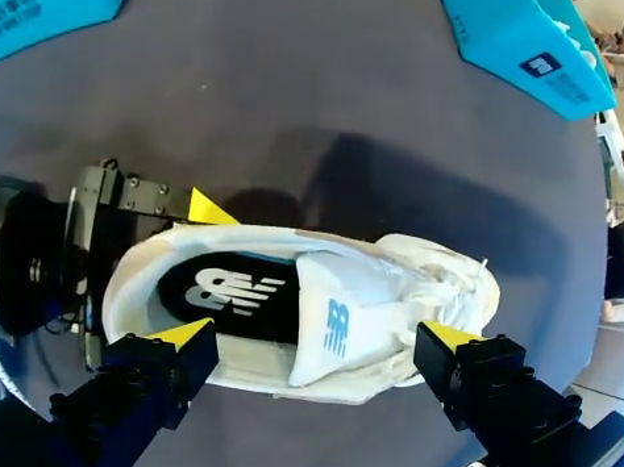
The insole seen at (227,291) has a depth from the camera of 16.5 cm.
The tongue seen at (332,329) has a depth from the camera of 11.7 cm.
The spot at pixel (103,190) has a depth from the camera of 12.7 cm.
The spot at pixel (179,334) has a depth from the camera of 8.3 cm.
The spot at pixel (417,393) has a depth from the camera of 25.3 cm.
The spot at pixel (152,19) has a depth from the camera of 17.4 cm.
